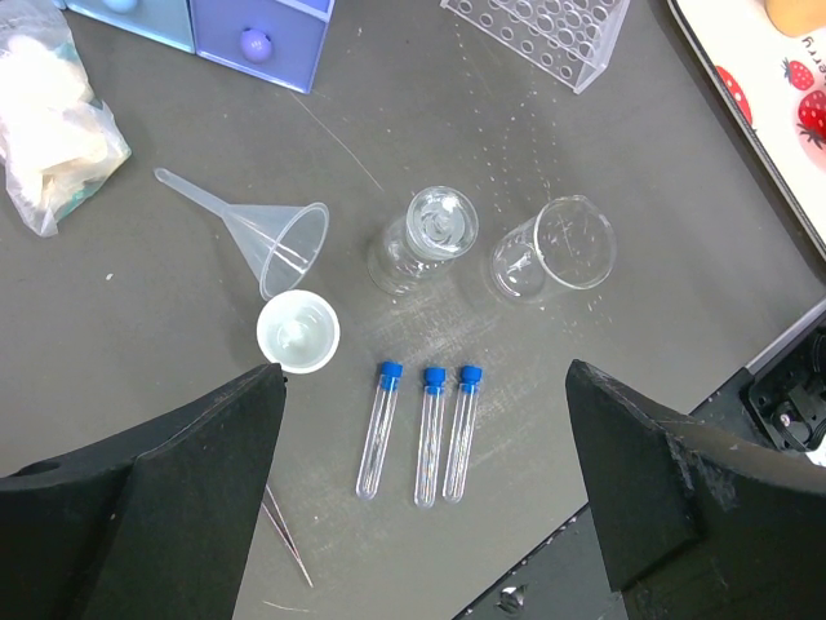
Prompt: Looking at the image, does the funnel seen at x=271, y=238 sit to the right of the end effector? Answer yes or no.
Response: No

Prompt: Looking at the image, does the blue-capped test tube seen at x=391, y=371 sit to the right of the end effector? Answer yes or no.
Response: No

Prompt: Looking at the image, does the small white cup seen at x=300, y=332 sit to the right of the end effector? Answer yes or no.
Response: No

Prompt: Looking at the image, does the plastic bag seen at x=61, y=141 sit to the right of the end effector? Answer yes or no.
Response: No

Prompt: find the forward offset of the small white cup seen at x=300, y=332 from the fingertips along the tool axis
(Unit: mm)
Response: That'd be 92 millimeters.

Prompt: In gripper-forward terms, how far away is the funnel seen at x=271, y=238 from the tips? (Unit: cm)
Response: 11.6 centimeters along the approach axis.

